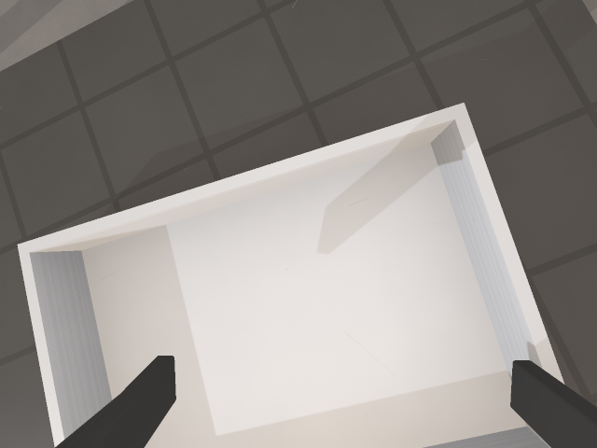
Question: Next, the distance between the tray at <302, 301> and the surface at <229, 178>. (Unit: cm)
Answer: ~5.8 cm

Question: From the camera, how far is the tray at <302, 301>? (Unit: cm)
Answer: ~11.5 cm

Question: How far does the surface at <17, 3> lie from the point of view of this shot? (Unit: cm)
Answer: ~14.5 cm

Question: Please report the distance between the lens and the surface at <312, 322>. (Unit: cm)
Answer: ~11.4 cm

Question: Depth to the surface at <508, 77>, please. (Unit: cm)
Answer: ~11.4 cm

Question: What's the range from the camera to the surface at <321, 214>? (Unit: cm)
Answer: ~11.6 cm

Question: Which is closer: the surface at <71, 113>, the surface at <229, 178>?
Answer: the surface at <229, 178>

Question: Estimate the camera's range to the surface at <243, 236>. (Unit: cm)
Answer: ~12.0 cm

